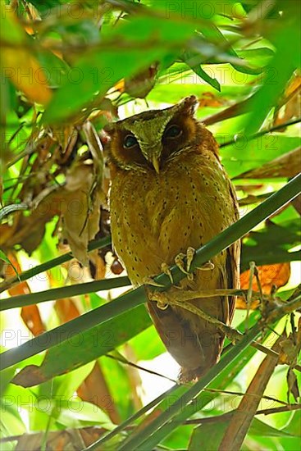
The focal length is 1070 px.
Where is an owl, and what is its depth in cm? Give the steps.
Location: (175, 220)
Edge pixels: (152, 110), (199, 375)
Span in pixels = sqrt((199 - 152)^2 + (375 - 110)^2) = 269 px
Real span ≈ 25.0 cm
Distance = focal length * real span / span in pixels = 1070 * 25.0 / 269 = 99.4 cm
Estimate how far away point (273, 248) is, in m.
0.970
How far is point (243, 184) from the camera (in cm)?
106.5
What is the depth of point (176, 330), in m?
1.005
